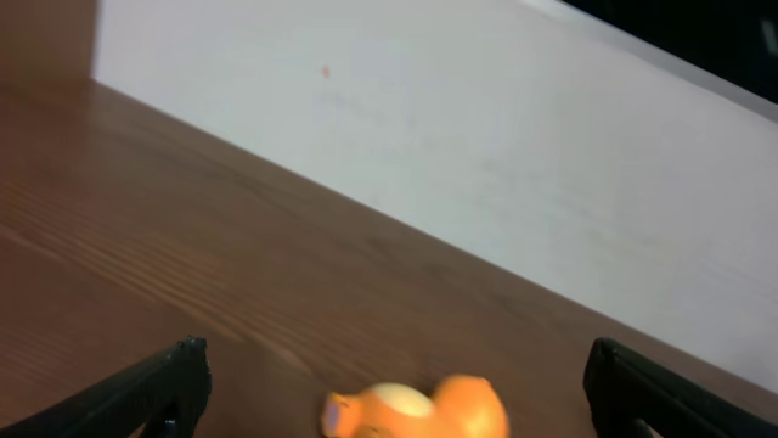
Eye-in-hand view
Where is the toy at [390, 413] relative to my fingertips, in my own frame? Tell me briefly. Estimate: 0.0 centimeters right, 14.0 centimeters down and 9.3 centimeters forward.
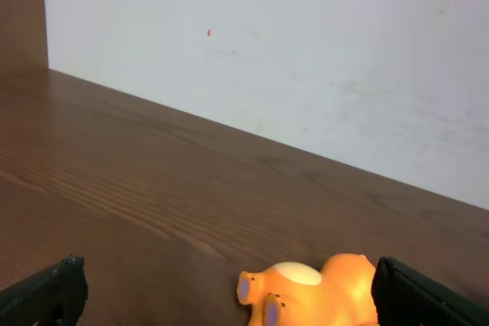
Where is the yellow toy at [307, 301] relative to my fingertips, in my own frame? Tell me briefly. Estimate: 6.1 centimeters right, 11.3 centimeters down and 8.3 centimeters forward.
